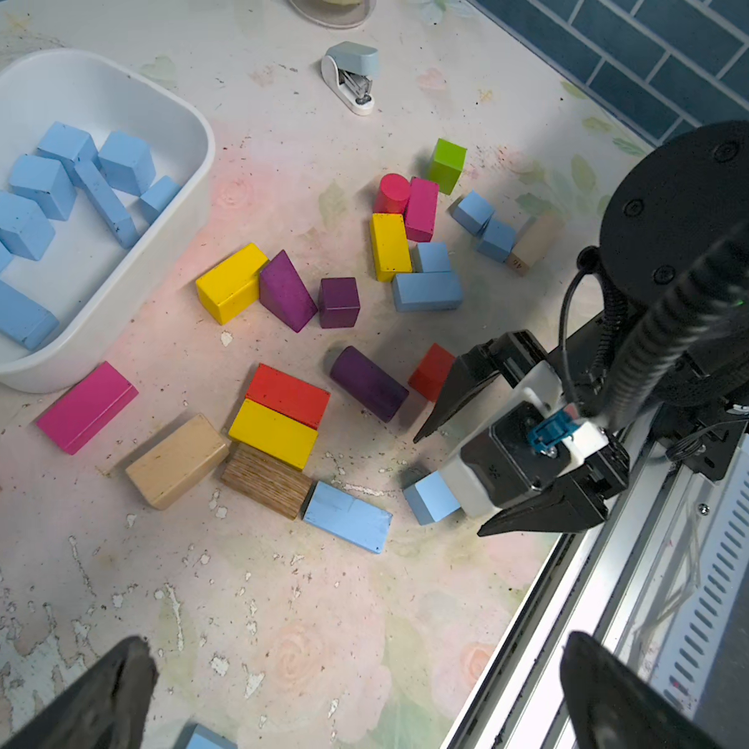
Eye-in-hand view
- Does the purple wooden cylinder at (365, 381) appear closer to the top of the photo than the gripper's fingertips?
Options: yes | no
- yes
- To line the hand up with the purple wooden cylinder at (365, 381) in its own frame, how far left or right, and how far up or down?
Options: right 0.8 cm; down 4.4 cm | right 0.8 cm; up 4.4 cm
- right 0.8 cm; down 4.4 cm
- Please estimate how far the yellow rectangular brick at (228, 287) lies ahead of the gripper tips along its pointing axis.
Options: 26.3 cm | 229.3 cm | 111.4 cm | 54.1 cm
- 26.3 cm
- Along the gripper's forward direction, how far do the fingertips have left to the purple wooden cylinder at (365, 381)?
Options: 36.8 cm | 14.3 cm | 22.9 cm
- 22.9 cm
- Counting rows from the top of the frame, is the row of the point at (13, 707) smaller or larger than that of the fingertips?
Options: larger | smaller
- larger
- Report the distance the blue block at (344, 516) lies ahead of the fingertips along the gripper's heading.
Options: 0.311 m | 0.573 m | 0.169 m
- 0.169 m
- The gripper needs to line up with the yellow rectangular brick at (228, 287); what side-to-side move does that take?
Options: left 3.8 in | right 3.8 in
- left 3.8 in
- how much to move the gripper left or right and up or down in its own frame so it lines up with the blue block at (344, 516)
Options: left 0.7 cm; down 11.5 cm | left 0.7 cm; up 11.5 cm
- left 0.7 cm; down 11.5 cm
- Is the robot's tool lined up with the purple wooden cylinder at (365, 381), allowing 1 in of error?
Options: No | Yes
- No
